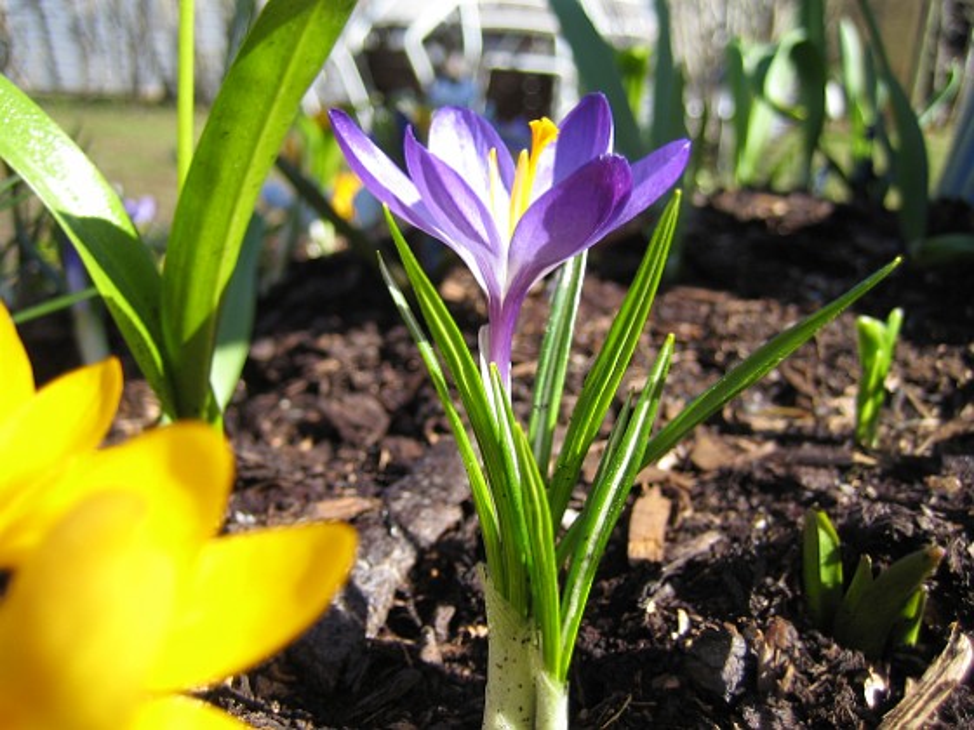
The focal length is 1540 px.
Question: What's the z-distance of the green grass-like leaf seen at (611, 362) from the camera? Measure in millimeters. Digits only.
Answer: 237

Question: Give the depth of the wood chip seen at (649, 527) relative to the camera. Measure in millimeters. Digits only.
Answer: 315

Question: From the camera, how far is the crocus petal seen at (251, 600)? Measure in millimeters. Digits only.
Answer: 157

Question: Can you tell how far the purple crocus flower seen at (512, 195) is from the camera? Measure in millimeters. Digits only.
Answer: 235

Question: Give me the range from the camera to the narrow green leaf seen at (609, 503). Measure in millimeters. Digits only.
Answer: 233

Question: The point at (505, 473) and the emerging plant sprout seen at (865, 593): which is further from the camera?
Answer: emerging plant sprout seen at (865, 593)

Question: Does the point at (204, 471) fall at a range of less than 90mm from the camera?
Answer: Nope.

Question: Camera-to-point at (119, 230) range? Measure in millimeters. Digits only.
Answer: 291

